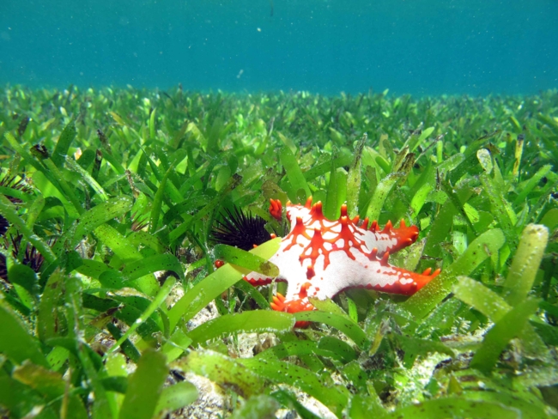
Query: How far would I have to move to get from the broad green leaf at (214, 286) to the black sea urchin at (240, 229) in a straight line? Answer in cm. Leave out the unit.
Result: 10.6
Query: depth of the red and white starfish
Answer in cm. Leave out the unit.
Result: 34.8
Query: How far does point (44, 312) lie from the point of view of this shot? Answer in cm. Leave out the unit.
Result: 28.9
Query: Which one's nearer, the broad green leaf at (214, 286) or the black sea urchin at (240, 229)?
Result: broad green leaf
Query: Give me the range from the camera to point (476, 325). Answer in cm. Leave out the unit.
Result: 34.1
